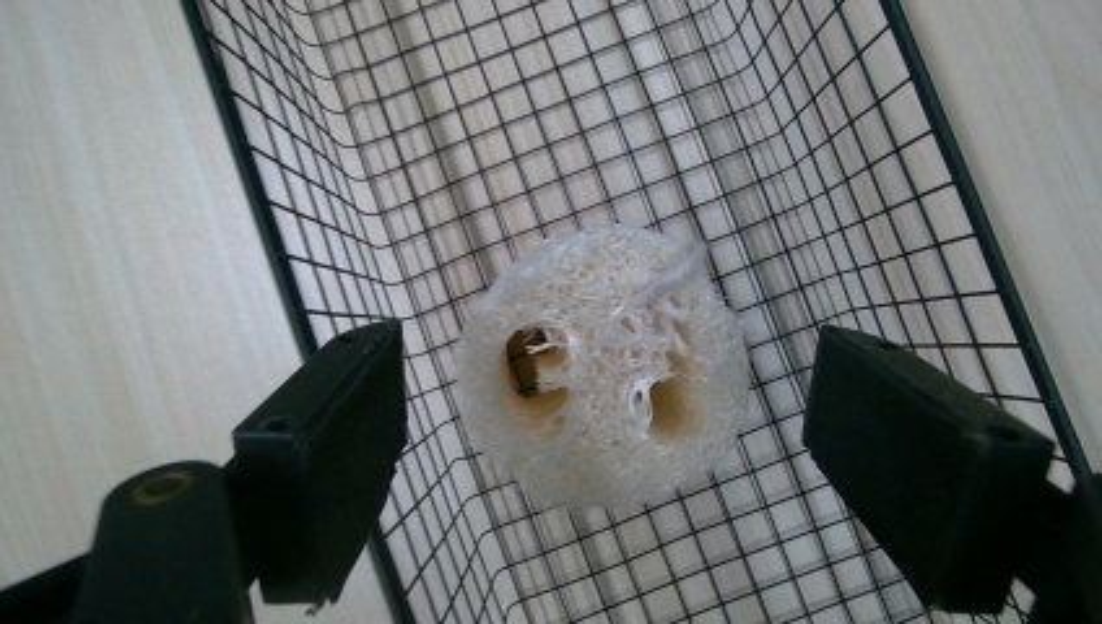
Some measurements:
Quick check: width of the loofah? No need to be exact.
60 mm

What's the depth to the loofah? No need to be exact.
119 mm

